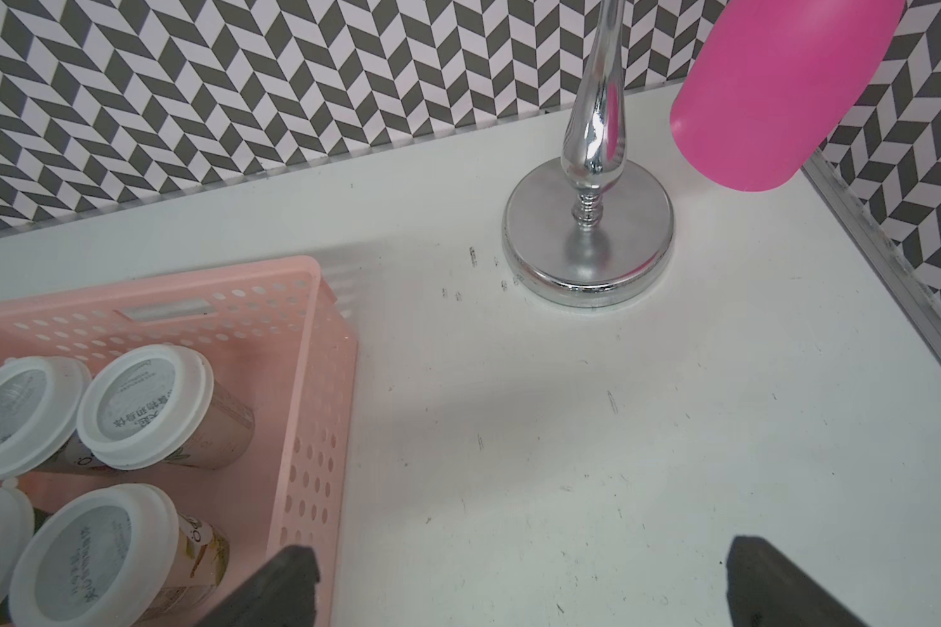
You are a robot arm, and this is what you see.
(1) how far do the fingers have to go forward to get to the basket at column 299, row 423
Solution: roughly 12.8 cm
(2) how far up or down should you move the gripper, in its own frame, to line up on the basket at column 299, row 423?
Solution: down: 7.4 cm
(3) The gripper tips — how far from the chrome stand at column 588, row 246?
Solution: roughly 28.2 cm
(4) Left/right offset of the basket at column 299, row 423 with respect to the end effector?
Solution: left: 11.2 cm
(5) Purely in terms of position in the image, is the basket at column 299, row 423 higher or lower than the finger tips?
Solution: higher
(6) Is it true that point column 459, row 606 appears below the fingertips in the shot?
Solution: yes
